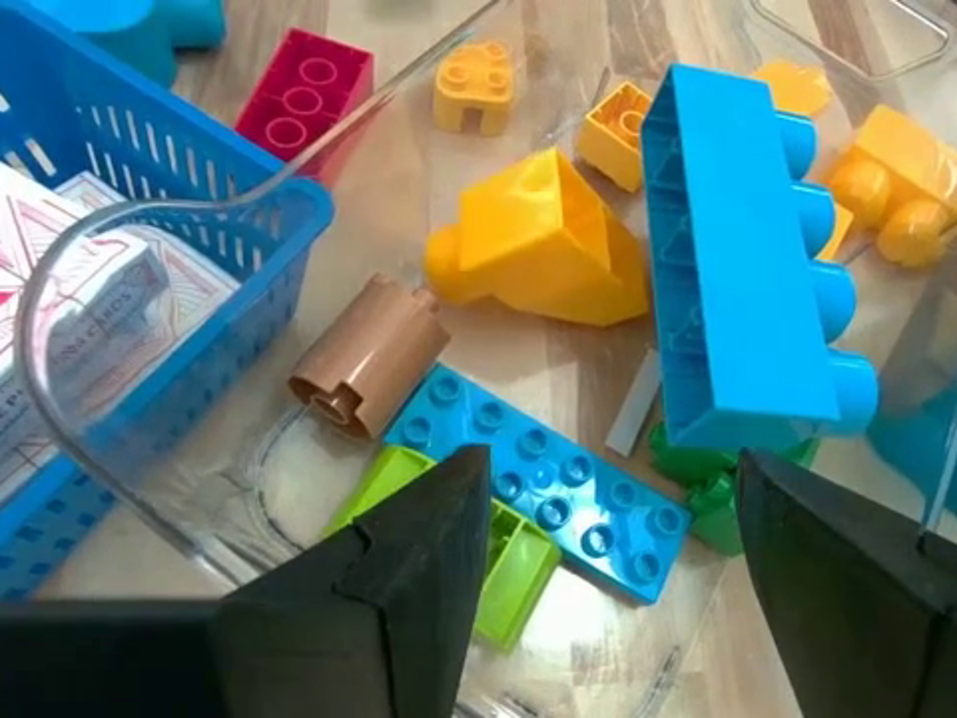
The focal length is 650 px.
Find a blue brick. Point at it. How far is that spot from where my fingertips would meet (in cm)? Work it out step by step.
Where the fingertips would meet: pixel (618, 475), depth ≈ 10.9 cm
Blue brick: pixel (615, 525), depth ≈ 20.2 cm
Forward = object depth − fingertip depth = 20.2 − 10.9 = 9.3 cm
Right of the fingertips ≈ 0.8 cm
Down from the fingertips ≈ 3.2 cm
Straight-line distance = √(forward² + right² + down²) = √(9.3² + 0.8² + 3.2²) = 9.9 cm
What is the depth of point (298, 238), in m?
0.17
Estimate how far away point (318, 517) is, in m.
0.19
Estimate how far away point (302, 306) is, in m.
0.22
